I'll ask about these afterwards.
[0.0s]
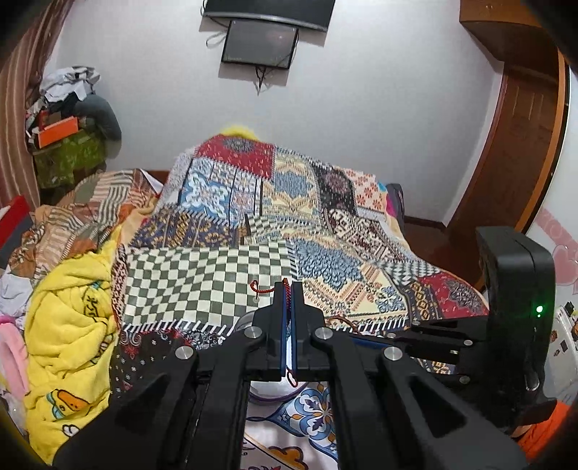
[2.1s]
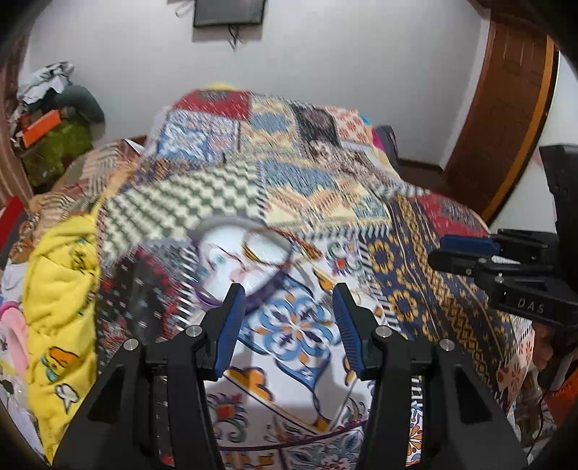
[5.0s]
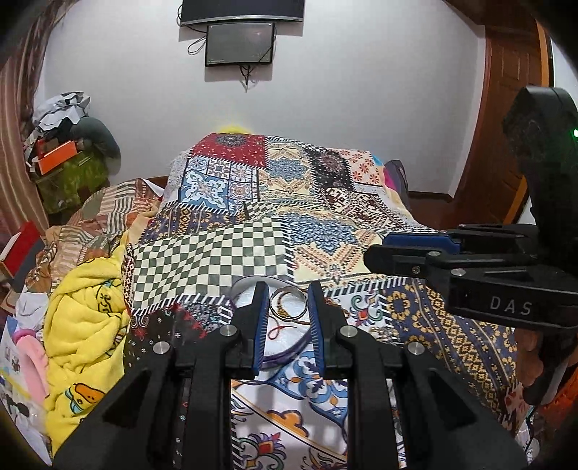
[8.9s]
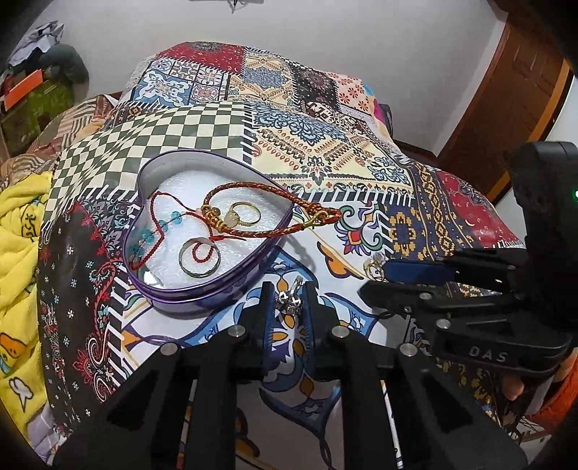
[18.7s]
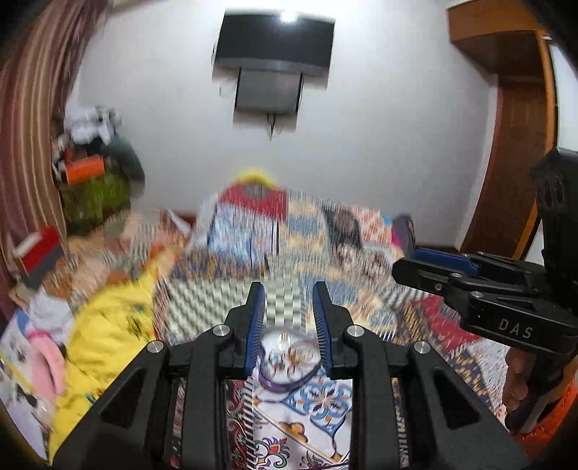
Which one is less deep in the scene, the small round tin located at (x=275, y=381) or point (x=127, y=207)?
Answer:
small round tin located at (x=275, y=381)
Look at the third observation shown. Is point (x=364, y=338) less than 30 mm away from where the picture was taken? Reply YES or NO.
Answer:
NO.
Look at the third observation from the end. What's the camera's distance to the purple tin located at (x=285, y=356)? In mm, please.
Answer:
185
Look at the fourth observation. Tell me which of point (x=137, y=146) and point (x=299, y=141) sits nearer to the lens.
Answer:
point (x=137, y=146)
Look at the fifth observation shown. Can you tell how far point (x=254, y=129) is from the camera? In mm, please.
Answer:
1316
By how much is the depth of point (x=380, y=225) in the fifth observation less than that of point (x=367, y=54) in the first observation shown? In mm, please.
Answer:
150
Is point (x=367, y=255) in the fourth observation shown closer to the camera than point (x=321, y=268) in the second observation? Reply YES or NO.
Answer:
YES.
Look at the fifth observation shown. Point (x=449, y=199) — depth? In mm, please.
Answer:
1636
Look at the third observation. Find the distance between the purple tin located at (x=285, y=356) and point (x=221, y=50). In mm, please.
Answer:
1388
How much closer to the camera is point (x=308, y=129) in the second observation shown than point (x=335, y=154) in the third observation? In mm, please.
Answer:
175
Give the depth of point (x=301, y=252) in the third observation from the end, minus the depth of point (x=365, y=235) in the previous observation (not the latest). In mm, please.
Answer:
124
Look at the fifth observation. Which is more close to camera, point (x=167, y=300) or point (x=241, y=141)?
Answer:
point (x=167, y=300)
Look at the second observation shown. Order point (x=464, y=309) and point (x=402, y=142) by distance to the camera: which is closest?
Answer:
point (x=464, y=309)
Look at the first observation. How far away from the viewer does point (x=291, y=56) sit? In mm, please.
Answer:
952
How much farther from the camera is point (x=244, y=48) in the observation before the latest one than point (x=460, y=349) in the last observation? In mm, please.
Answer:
217
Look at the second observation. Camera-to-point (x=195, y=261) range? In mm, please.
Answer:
190
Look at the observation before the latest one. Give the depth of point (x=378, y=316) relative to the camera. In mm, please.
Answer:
135
